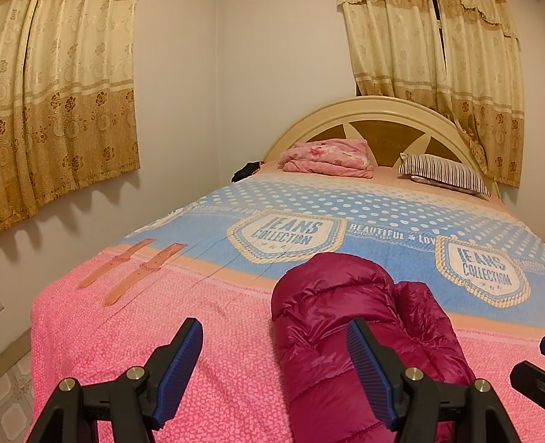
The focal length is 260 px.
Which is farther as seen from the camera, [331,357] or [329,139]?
[329,139]

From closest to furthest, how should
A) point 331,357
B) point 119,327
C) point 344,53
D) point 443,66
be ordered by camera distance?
point 331,357
point 119,327
point 443,66
point 344,53

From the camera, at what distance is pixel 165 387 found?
63 mm

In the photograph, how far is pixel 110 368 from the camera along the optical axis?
26.7 centimetres

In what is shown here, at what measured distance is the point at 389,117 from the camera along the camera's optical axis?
5.289 ft

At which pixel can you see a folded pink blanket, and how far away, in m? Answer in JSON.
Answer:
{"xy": [329, 158], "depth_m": 1.473}

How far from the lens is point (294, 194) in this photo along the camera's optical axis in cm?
107.1

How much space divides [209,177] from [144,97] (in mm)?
981

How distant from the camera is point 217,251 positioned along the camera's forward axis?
0.611 meters

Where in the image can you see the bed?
[188,384]

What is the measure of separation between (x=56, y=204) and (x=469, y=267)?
5.809 ft

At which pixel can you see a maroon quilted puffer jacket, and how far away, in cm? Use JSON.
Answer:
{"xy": [323, 363], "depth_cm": 22.7}

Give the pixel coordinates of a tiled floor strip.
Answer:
(1,409)

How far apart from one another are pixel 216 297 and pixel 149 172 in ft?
4.913

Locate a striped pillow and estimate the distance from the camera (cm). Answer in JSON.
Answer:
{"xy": [445, 174], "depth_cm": 130.1}

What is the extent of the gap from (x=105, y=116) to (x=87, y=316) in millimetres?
1292

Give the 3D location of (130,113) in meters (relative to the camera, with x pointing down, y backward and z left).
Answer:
(-0.708, -1.325, 0.878)

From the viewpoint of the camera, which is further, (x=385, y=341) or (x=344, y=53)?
(x=344, y=53)

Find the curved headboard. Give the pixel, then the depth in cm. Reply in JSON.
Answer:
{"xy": [378, 112], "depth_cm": 163.4}

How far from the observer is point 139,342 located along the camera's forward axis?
1.068 feet

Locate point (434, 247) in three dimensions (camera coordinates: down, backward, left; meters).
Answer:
(0.060, -0.618, -0.458)

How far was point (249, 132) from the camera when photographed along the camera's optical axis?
215.1 centimetres

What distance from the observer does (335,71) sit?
170.3cm
